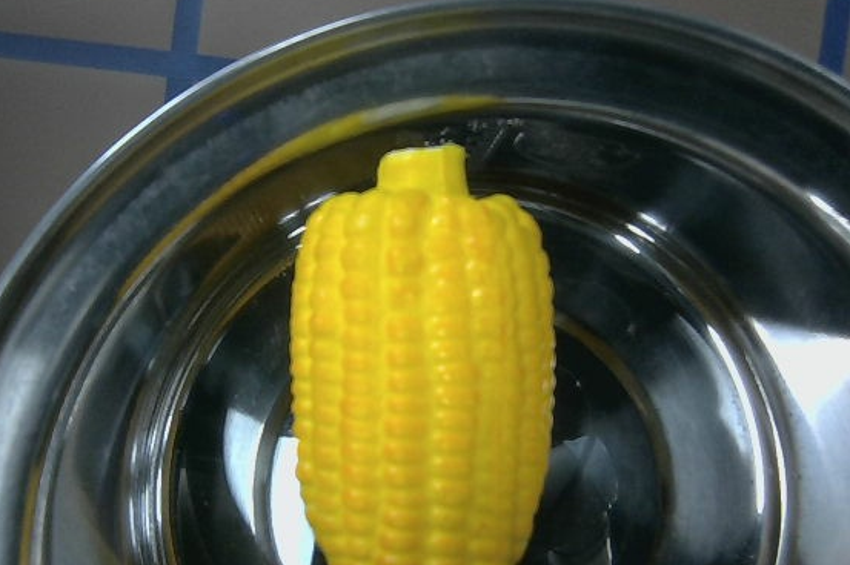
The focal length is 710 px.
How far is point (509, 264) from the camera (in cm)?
12.8
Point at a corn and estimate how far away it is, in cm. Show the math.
Location: (423, 320)
Edge pixels: (295, 417), (551, 417)
Apparent size = 551 − 295 = 256 px
Physical size ≈ 4.8 cm
Depth = focal length × physical size / apparent size = 710 × 4.8 / 256 = 13.3 cm
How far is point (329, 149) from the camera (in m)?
0.164
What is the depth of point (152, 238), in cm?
15.3
